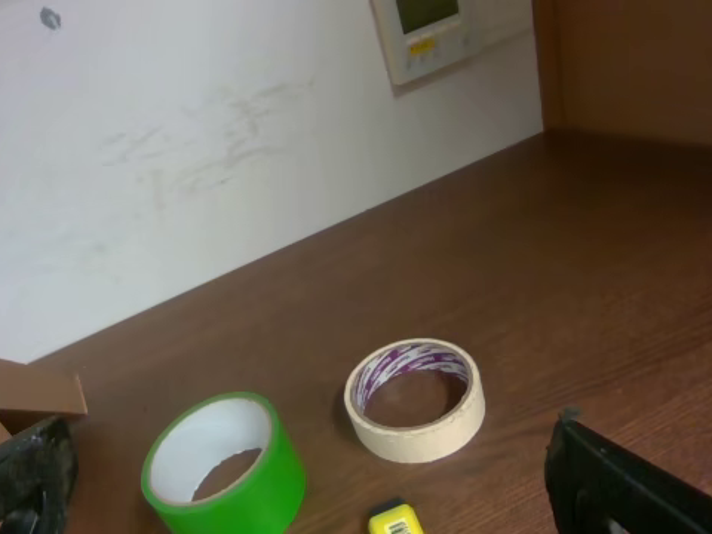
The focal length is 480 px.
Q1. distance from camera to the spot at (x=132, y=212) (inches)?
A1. 22.0 inches.

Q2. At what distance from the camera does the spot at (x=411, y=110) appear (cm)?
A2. 65.2 centimetres.

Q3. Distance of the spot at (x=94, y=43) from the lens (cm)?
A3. 48.3 centimetres.

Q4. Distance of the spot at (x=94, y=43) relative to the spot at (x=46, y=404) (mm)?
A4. 369 millimetres.

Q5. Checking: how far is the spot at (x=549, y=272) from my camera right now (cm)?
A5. 43.2 centimetres.

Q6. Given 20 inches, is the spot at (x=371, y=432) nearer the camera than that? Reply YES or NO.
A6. YES.

